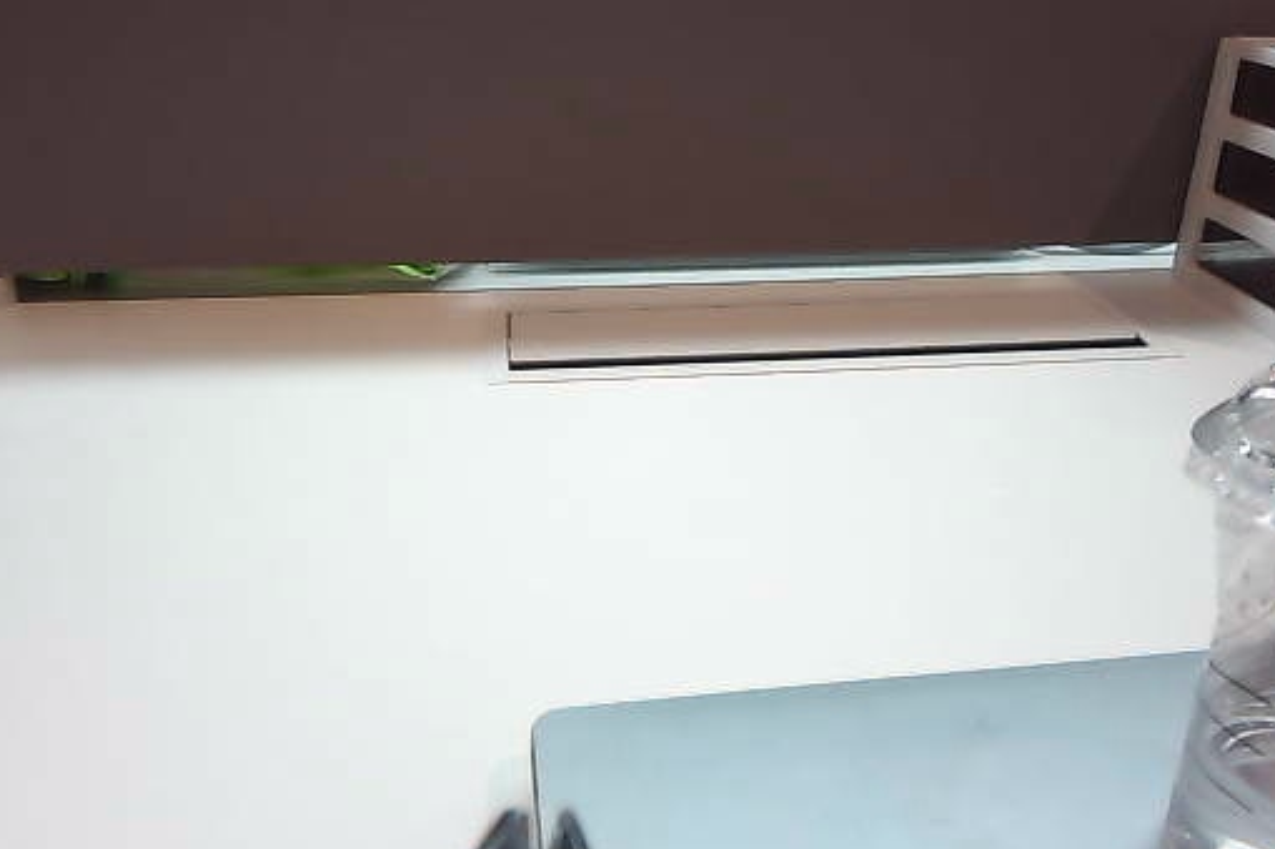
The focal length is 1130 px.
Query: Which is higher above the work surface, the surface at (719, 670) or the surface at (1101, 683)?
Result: surface at (1101, 683)
